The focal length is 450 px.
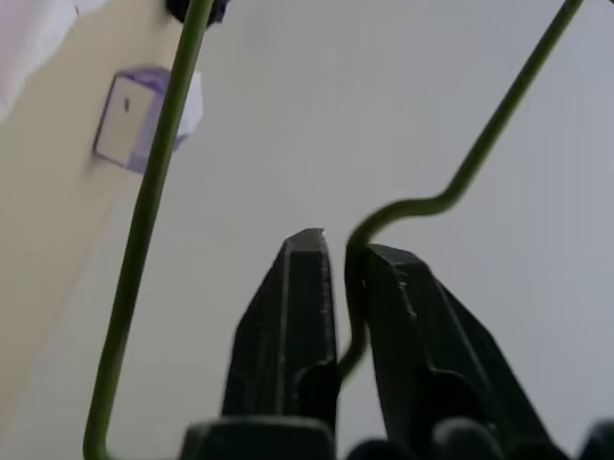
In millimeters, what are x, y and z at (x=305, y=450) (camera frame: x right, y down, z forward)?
(0, 24, 50)

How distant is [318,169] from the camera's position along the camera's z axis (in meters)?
0.642

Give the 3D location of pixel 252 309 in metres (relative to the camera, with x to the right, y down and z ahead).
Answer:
(-0.009, 0.013, 0.074)

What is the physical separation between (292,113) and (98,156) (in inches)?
10.82

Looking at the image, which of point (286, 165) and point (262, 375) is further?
point (286, 165)

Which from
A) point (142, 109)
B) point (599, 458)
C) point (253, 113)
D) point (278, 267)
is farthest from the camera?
point (253, 113)

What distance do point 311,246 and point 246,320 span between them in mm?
22

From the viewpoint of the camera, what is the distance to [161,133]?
8.9 cm

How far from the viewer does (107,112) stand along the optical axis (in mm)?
412

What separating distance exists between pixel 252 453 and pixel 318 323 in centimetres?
2.2

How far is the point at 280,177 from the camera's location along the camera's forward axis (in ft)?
2.104

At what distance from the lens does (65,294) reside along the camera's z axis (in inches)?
22.15

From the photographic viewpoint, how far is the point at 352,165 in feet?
2.109

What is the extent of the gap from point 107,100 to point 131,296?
0.378m

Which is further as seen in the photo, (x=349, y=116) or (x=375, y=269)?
(x=349, y=116)

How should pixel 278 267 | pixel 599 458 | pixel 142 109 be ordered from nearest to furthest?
pixel 599 458 < pixel 278 267 < pixel 142 109

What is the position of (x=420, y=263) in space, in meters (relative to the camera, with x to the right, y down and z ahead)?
(0.021, 0.006, 0.082)

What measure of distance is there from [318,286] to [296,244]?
0.053 feet

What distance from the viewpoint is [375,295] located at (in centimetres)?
8.4

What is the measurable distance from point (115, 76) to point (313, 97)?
0.977 ft

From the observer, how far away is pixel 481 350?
6.7 centimetres

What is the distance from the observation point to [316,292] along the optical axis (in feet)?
0.239

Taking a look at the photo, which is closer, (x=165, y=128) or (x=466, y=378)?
(x=466, y=378)
